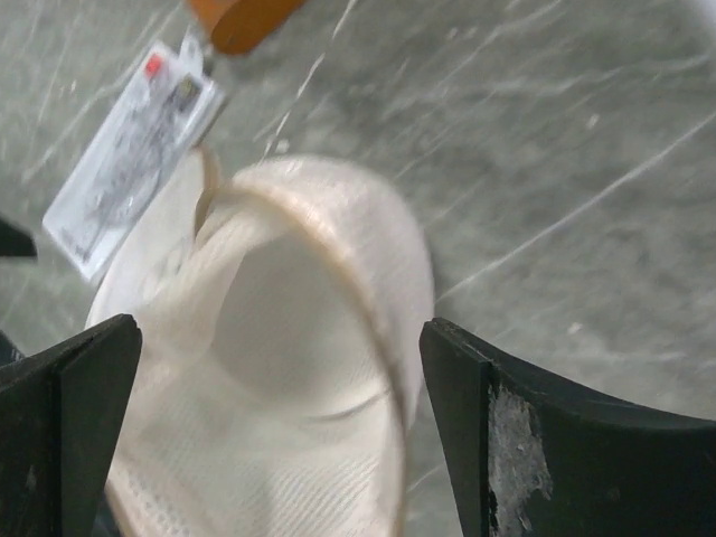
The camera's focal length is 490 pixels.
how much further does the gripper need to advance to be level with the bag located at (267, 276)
11.7 centimetres
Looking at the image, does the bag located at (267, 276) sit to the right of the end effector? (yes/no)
No
